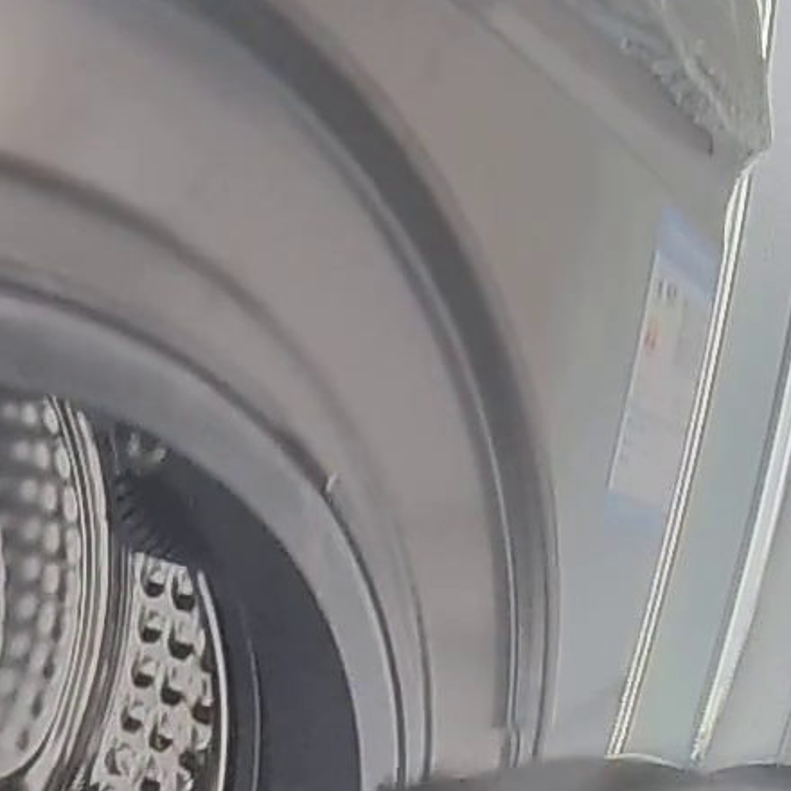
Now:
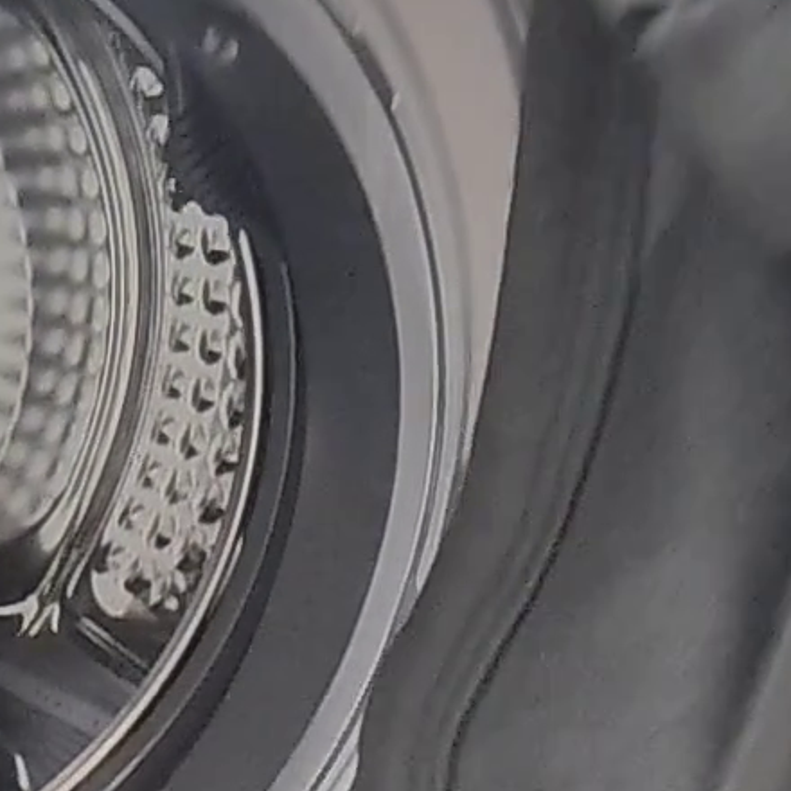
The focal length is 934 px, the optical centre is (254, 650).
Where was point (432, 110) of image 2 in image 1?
[369, 467]
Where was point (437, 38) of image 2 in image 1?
[372, 393]
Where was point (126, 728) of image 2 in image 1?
out of view
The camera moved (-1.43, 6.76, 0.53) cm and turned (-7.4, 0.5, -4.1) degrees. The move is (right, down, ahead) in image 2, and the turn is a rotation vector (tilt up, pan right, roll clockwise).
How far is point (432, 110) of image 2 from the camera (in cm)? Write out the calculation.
In image 1: (369, 467)
Lens distortion: too large to triangulate
Depth ≈ 22.6 cm
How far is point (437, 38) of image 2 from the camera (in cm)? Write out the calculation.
In image 1: (372, 393)
Lens distortion: too large to triangulate
Depth ≈ 21.4 cm
